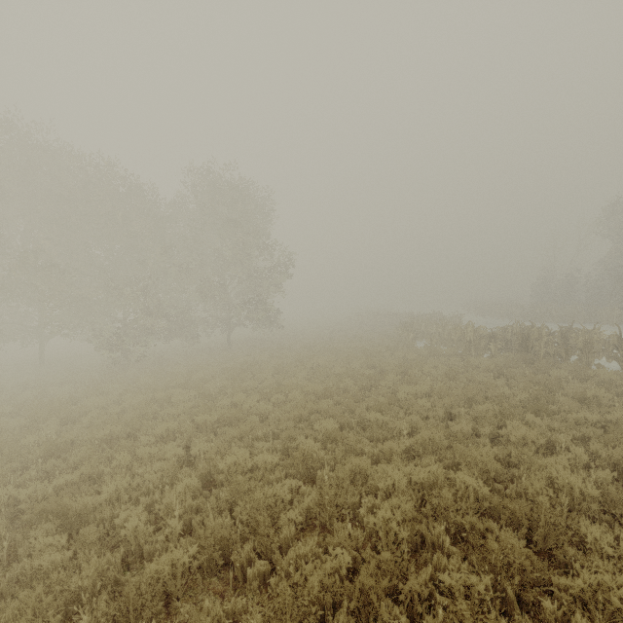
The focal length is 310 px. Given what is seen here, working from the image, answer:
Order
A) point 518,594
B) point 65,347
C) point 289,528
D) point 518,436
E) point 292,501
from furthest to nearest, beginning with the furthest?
point 65,347 > point 518,436 > point 292,501 > point 289,528 > point 518,594

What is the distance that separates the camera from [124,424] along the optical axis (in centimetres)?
998

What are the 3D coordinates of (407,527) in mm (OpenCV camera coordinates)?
(1461, 3285, 4746)

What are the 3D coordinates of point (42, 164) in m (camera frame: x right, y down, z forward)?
(-15.94, -8.74, 18.45)

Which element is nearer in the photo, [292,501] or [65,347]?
[292,501]

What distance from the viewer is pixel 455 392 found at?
1023 cm

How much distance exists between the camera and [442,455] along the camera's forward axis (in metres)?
6.79

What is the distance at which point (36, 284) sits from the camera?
17.9m

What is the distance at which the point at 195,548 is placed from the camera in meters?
4.31

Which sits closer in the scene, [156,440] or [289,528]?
[289,528]

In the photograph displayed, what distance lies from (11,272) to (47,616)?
19.6 m

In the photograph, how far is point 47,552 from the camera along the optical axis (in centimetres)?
454

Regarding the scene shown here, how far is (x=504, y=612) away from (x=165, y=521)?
5087 mm

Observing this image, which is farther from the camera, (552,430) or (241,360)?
(241,360)

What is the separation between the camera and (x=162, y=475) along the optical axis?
708 centimetres

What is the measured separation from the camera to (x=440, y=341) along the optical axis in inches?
840

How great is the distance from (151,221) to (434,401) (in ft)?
65.3

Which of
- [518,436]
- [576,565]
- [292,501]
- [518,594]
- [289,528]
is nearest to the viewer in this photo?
[576,565]

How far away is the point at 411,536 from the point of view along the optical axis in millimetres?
4680
